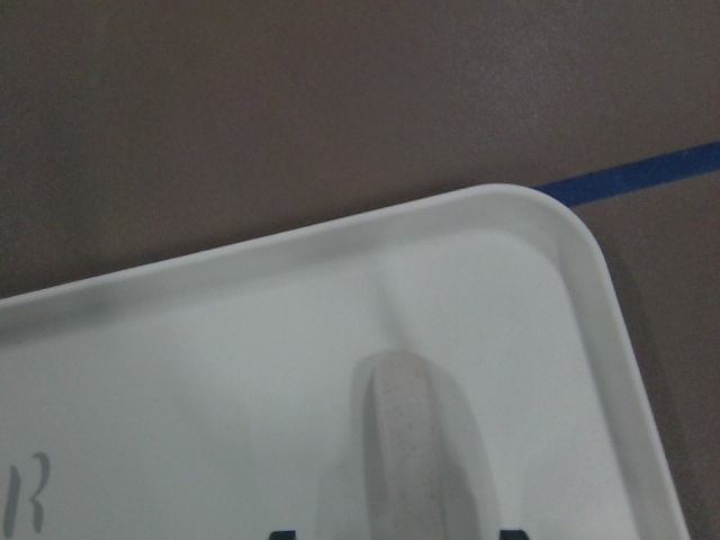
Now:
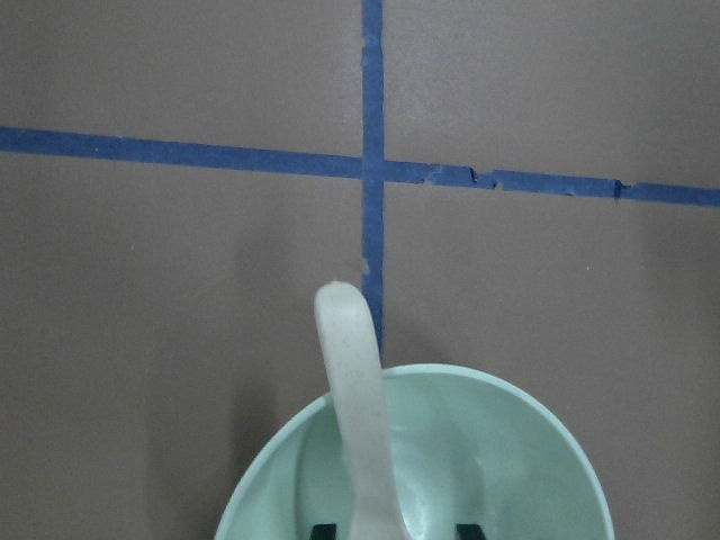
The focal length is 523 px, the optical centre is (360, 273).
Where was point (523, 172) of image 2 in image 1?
out of view
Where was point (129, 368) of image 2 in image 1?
out of view
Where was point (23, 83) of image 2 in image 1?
[663, 104]
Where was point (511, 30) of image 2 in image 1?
out of view
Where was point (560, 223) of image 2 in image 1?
out of view
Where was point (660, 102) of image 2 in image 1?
out of view
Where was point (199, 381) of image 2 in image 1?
out of view
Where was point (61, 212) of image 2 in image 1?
out of view
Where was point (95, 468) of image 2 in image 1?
out of view
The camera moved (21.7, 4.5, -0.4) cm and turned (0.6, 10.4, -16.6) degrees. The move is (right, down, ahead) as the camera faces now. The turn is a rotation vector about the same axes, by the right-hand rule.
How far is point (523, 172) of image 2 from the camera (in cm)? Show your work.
In image 1: out of view, so can't triangulate
Estimated depth ≈ 24.9 cm
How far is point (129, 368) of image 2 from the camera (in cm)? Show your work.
In image 1: out of view, so can't triangulate
Estimated depth ≈ 20.1 cm
